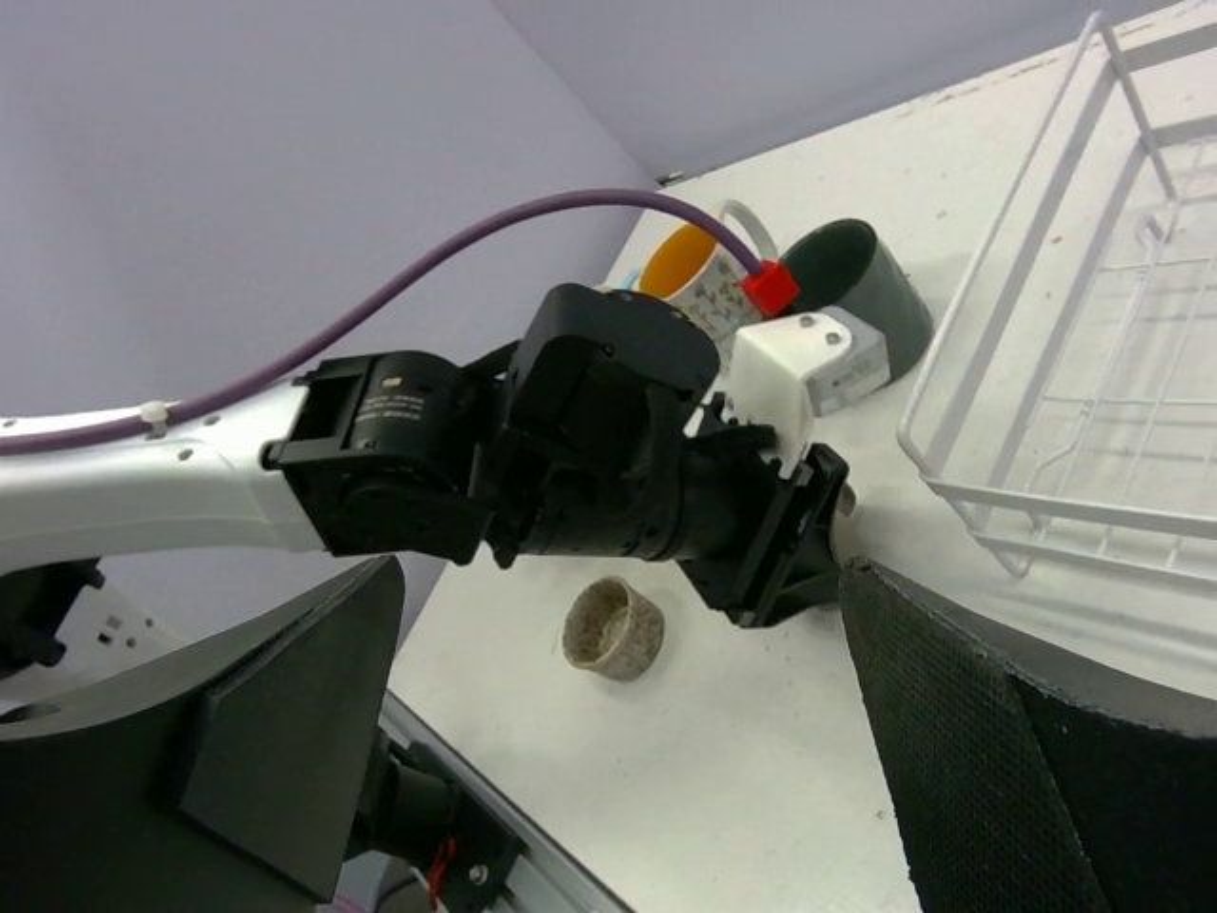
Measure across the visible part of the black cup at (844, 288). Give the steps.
Actual size ≈ 11.9 cm
Opposite edges: (806, 235), (905, 372)
Size in the image = √((905 - 806)² + (372 - 235)²) = 169 px
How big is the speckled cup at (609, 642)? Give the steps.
Actual size ≈ 7.0 cm
Opposite edges: (599, 674), (629, 586)
Size in the image = √((629 - 599)² + (674 - 586)²) = 93 px
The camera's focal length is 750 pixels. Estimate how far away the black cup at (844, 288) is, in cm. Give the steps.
Distance from the camera = focal length × actual size / size in the image = 750 × 11.9 / 169 = 52.8 cm
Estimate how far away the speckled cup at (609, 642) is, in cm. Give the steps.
Distance from the camera = focal length × actual size / size in the image = 750 × 7.0 / 93 = 56.5 cm
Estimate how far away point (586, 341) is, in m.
0.259
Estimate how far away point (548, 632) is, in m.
0.647
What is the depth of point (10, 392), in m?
0.644
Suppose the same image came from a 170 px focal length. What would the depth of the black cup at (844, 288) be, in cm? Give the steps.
Distance from the camera = focal length × actual size / size in the image = 170 × 11.9 / 169 = 12.0 cm
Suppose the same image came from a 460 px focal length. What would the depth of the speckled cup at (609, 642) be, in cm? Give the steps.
Distance from the camera = focal length × actual size / size in the image = 460 × 7.0 / 93 = 34.6 cm
